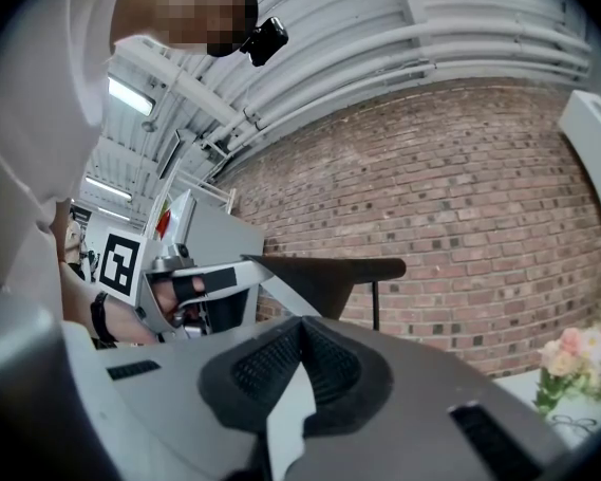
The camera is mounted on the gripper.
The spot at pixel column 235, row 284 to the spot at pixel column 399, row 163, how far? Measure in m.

0.954 metres

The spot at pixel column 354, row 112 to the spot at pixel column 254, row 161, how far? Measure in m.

1.132 metres

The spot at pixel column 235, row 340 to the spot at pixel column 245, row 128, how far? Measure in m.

1.828 metres

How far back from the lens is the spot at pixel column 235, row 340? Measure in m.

0.072 metres

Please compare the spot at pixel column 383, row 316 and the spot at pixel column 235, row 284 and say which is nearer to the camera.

the spot at pixel column 235, row 284

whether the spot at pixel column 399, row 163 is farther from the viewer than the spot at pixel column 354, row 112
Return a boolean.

false

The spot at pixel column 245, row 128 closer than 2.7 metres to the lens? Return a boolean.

true

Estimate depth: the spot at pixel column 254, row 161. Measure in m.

1.626 metres

